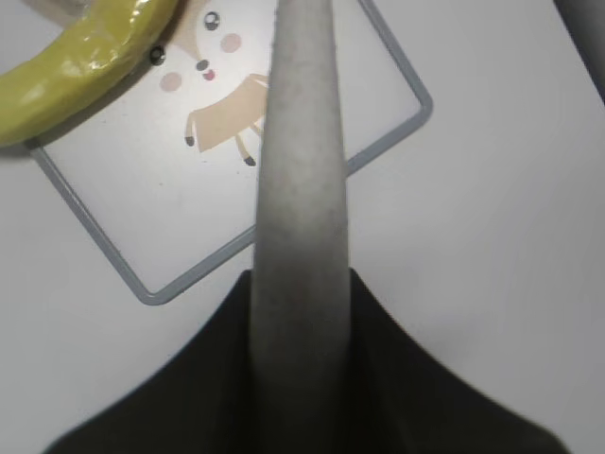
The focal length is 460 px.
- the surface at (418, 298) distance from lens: 30.9 centimeters
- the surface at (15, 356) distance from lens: 29.7 centimeters
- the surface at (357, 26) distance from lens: 29.0 centimeters
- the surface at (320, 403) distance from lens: 8.6 centimeters
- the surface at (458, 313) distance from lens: 31.2 centimeters
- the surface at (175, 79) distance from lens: 28.5 centimeters
